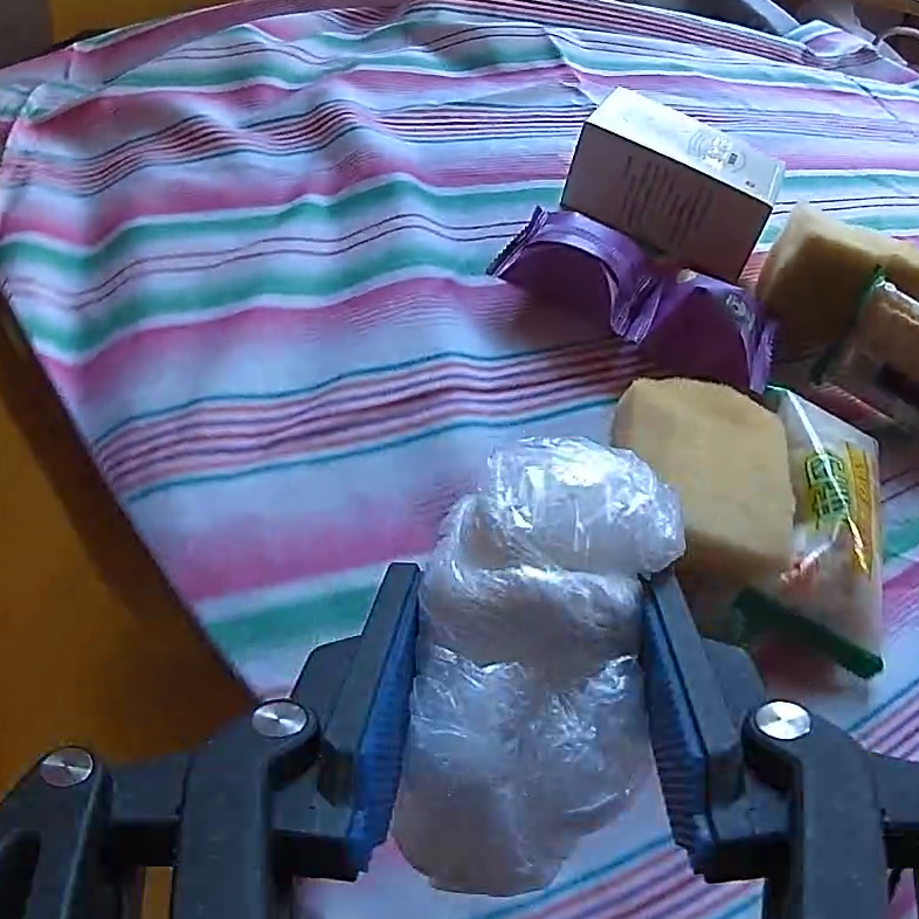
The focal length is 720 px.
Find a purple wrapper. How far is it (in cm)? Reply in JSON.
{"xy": [703, 327], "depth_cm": 27.8}
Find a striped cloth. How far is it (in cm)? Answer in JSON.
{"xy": [241, 221], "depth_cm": 29.1}
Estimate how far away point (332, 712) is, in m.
0.08
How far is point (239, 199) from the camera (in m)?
0.30
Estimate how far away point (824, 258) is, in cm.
28.9
